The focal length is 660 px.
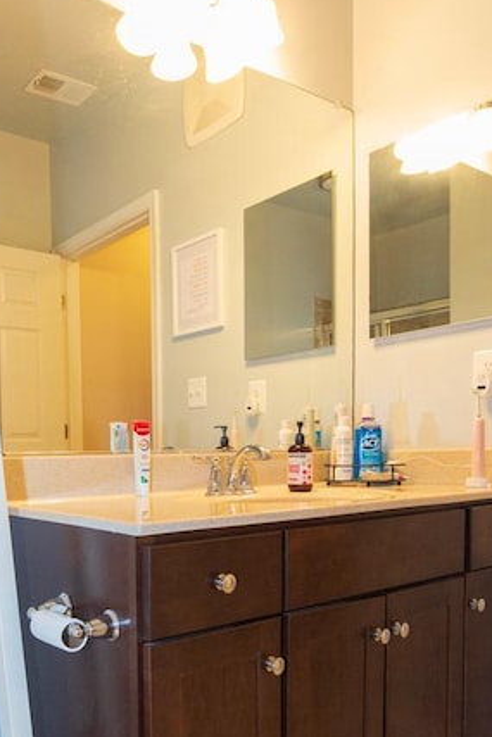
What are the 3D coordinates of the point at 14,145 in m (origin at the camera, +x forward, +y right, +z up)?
(1.51, -0.51, 0.47)

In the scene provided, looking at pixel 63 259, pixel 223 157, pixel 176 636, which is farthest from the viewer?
pixel 223 157

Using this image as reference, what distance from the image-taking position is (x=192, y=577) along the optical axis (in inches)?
39.2

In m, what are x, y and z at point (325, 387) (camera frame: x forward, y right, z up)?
(2.15, 0.23, -0.08)

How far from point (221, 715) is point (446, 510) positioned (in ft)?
2.49

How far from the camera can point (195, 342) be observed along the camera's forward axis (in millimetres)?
1820

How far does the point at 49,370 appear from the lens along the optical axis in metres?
1.50

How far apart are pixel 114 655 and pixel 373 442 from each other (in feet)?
4.05

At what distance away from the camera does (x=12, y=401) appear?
4.67 feet

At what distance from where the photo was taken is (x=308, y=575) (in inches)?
46.9

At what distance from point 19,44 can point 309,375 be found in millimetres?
1149

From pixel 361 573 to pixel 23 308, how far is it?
92 cm

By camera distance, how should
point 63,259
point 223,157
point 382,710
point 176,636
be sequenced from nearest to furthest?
1. point 176,636
2. point 382,710
3. point 63,259
4. point 223,157

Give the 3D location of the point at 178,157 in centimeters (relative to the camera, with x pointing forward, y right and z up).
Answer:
(185, -19, 53)

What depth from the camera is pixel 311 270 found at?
2.18 meters

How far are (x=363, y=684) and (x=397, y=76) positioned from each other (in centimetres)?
176

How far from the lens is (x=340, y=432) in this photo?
2.02 metres

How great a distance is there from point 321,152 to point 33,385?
4.09ft

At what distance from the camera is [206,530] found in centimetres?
103

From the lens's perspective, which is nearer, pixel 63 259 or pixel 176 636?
pixel 176 636

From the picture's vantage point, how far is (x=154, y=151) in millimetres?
1802

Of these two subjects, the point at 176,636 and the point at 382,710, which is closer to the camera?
the point at 176,636

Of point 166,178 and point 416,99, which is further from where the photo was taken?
point 416,99
